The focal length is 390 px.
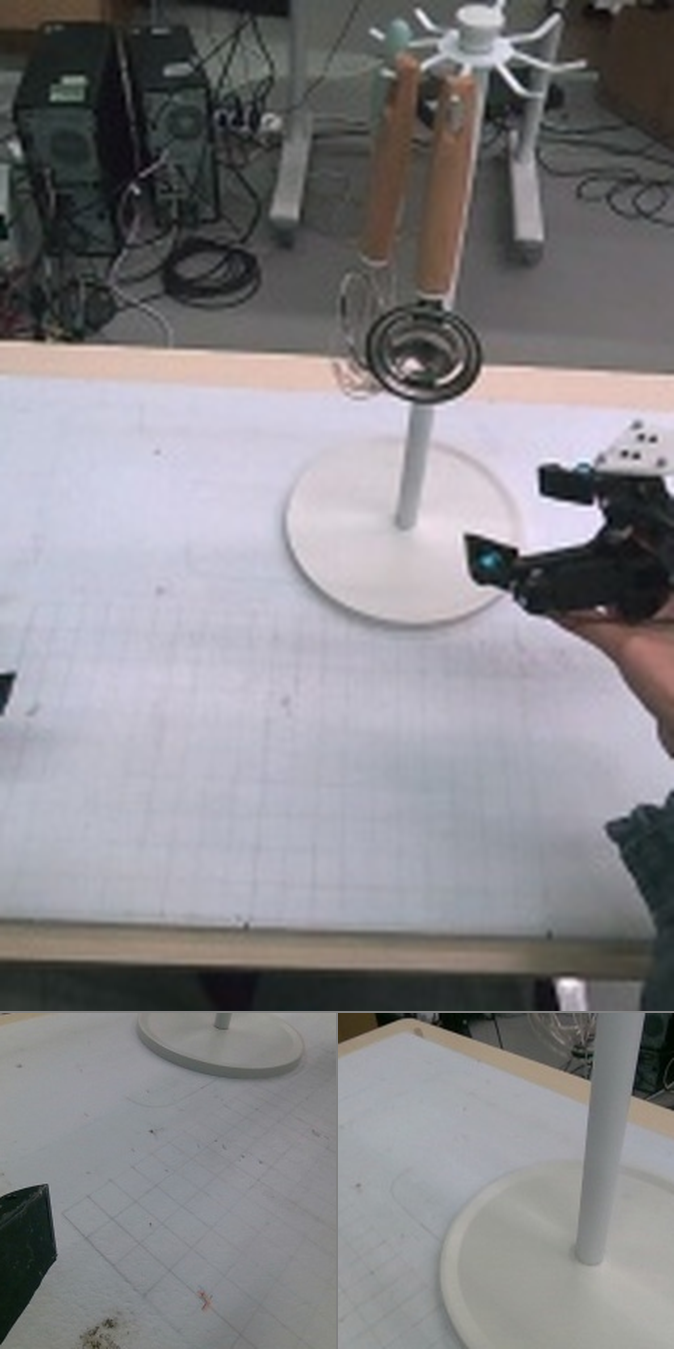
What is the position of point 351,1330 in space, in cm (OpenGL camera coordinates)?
(-10.3, -10.0, -25.0)

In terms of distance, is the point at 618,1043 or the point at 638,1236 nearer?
the point at 618,1043

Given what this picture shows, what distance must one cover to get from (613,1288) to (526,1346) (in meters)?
0.068

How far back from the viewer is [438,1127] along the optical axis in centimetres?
42.4

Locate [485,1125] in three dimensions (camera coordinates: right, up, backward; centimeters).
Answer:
(-2.3, 5.9, -42.0)

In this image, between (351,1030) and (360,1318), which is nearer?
(360,1318)

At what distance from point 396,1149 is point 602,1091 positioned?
0.864ft

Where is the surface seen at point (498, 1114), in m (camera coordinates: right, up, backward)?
(-0.010, 0.072, -0.434)

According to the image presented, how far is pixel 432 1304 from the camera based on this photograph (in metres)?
0.263

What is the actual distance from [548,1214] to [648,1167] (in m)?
0.108

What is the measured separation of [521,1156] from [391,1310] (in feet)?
0.613

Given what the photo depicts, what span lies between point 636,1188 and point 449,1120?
0.696ft

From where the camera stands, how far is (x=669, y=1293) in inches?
9.92

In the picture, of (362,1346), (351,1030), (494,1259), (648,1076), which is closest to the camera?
(362,1346)

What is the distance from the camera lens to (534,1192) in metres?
0.326

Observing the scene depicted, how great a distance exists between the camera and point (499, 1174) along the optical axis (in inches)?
14.19

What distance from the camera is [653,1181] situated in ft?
1.075

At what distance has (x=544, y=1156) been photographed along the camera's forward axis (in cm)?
37.6

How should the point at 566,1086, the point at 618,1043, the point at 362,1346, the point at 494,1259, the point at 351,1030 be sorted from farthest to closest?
1. the point at 351,1030
2. the point at 566,1086
3. the point at 494,1259
4. the point at 362,1346
5. the point at 618,1043

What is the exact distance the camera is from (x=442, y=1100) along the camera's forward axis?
467mm

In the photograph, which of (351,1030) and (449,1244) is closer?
(449,1244)

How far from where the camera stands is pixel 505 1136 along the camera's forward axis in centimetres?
40.3

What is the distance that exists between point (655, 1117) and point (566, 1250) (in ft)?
0.735
